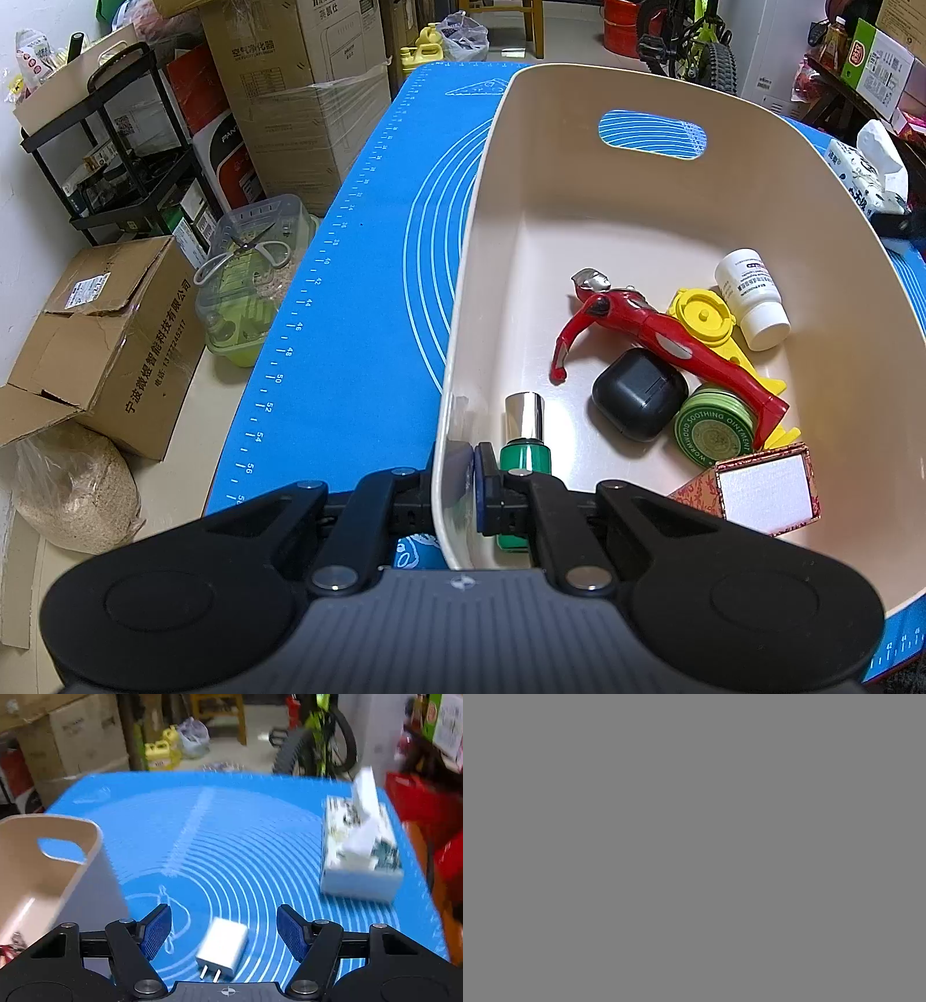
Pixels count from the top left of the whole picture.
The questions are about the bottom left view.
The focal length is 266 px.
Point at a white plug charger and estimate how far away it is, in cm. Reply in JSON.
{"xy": [225, 945], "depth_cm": 22.4}
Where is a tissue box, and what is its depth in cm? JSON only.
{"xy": [358, 855], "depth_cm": 25.2}
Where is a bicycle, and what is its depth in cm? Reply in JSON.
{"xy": [323, 741], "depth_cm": 76.2}
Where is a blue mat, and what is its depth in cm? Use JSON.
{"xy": [230, 830], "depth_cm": 38.5}
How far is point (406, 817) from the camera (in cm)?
78.7
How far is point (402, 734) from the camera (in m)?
0.968
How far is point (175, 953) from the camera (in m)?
0.245
